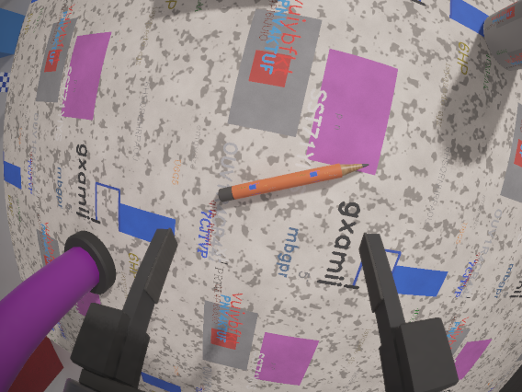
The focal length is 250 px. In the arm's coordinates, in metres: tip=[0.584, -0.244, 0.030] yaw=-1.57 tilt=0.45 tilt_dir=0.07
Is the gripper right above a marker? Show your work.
Marker: at (287, 181)
Going straight down, the gripper lands at: (280, 187)
Gap right in the picture ≈ 0.006 m
Gap up in the picture ≈ 0.006 m
Picture right, in the arm's axes = (cos(yaw), sin(yaw)) = (cos(-1.57), sin(-1.57)) = (0.001, -1.000)
Picture up, in the arm's axes = (-sin(yaw), cos(yaw)) = (1.000, 0.001)
Move = gap right × picture right + gap up × picture up = 0.006 × (0.001, -1.000) + 0.006 × (1.000, 0.001) = (0.006, -0.006) m
Goal = tip + move = (0.584, -0.244) + (0.006, -0.006) = (0.590, -0.250) m
Distance to move = √(0.006² + (-0.006)²) = 0.008 m
Lined up (within 0.02 m)? 0.008 < 0.02, so yes
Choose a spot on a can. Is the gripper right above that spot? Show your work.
Can: at (520, 40)
Going straight down, the gripper lands at: (280, 187)
Gap right in the picture ≈ 0.235 m
Gap up in the picture ≈ 0.167 m
Picture right, in the arm's axes = (cos(yaw), sin(yaw)) = (cos(-1.57), sin(-1.57)) = (0.001, -1.000)
Picture up, in the arm's axes = (-sin(yaw), cos(yaw)) = (1.000, 0.001)
Move = gap right × picture right + gap up × picture up = 0.235 × (0.001, -1.000) + 0.167 × (1.000, 0.001) = (0.167, -0.235) m
Goal = tip + move = (0.584, -0.244) + (0.167, -0.235) = (0.751, -0.479) m
Distance to move = √(0.167² + (-0.235)²) = 0.288 m
Lined up (within 0.02 m)? 0.288 ≥ 0.02, so no
